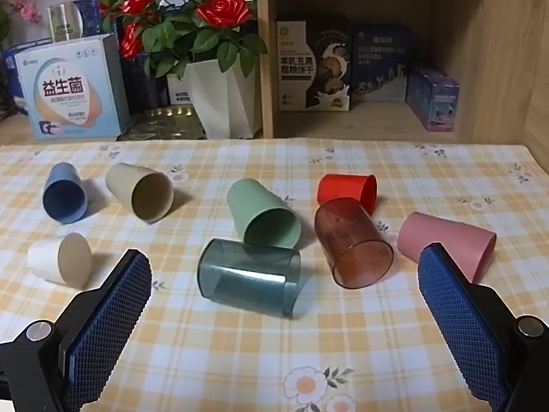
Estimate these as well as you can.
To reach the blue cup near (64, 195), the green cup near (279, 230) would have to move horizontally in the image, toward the left.
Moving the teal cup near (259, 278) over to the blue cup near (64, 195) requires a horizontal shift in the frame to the left.
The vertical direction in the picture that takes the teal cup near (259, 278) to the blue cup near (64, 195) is up.
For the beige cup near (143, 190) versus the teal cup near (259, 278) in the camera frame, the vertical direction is up.
